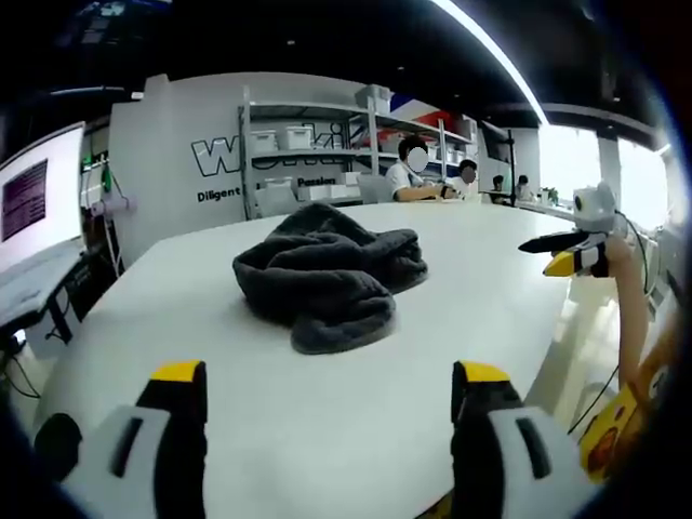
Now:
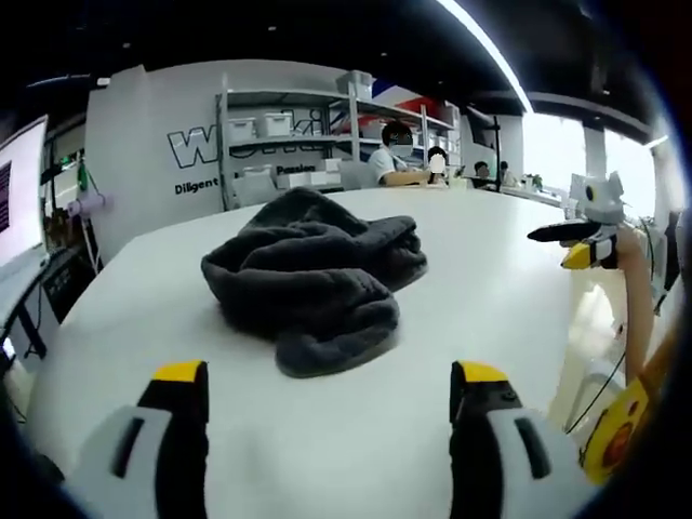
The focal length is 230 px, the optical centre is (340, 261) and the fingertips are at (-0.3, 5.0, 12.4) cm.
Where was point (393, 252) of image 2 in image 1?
[395, 260]
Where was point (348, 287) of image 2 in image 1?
[352, 284]
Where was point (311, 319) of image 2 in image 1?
[321, 309]
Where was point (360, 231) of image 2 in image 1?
[368, 241]
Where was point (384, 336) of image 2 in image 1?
[380, 325]
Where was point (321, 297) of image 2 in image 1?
[331, 292]
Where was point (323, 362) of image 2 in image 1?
[330, 342]
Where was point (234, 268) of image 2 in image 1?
[261, 267]
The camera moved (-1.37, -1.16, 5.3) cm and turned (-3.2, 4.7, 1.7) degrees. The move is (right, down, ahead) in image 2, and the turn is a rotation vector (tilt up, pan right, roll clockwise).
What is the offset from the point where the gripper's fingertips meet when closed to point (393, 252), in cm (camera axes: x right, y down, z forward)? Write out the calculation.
Same point in image 1: (395, 260)
Lens distortion: small
Without the rotation = (395, 260) rotated by (3.2, -4.7, -1.7) degrees = (375, 246)
Shift in x = 375 - 393 = -18 px
Pixels from centre = 375 - 340 = 35 px
Depth = (focal length * move right - pixels from centre * move ahead) / shift = (230 * (-1.37) - 35 * 5.3) / (-18) = (-315.1 - 185.5) / (-18) = -500.6 / (-18) = 27.8 cm
Right of the camera = (x - centre x) * depth / focal length = (393 - 340) * 27.8 / 230 = 6.4 cm
Down from the camera = (y - centre y) * depth / focal length = (252 - 261) * 27.8 / 230 = -1.1 cm
From the fingertips = (right, down, depth) - fingertips = (6.4, -1.1, 27.8) - (-0.3, 5.0, 12.4) = (6.7, -6.1, 15.4) cm
Between the fingers? no
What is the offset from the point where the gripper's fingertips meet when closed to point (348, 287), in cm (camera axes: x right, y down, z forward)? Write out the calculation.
Same point in image 1: (352, 284)
Lens distortion: small
Without the rotation = (352, 284) rotated by (3.2, -4.7, -1.7) degrees = (334, 271)
Shift in y = 271 - 287 = -16 px
Pixels from centre = 271 - 261 = 10 px
Depth = (focal length * move down - pixels from centre * move ahead) / shift = (230 * (-1.16) - 10 * 5.3) / (-16) = (-266.8 - 53) / (-16) = -319.8 / (-16) = 20.0 cm
Right of the camera = (x - centre x) * depth / focal length = (348 - 340) * 20.0 / 230 = 0.7 cm
Down from the camera = (y - centre y) * depth / focal length = (287 - 261) * 20.0 / 230 = 2.3 cm
From the fingertips = (right, down, depth) - fingertips = (0.7, 2.3, 20.0) - (-0.3, 5.0, 12.4) = (1.0, -2.7, 7.6) cm
Between the fingers? no
